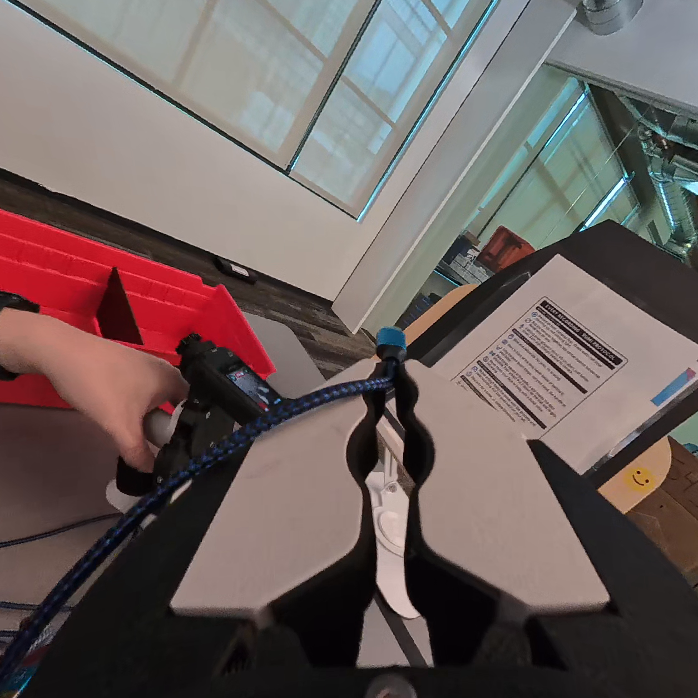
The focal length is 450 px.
the camera and the point at (52, 70) more than 0.99 m apart? Reply YES or NO.
=> YES
Checking: how far is the point at (95, 455) from my camera right now? A rough figure will do. Reply in plain English.
=> The camera is 0.5 m from the point at (95, 455).
Depth to the point at (249, 458), please. A rough figure will do. Reply in plain English.
=> Roughly 0.1 m from the viewpoint.
Nearer to camera: the point at (327, 60), or the point at (391, 168)? Reply in plain English.
=> The point at (327, 60) sits closer.
the depth at the point at (286, 153)? A rough figure will do. Reply in plain English.
=> Approximately 3.2 m.
I'd like the distance from the camera to the point at (550, 199). A rough figure will do. Reply in plain English.
=> 4.8 m.
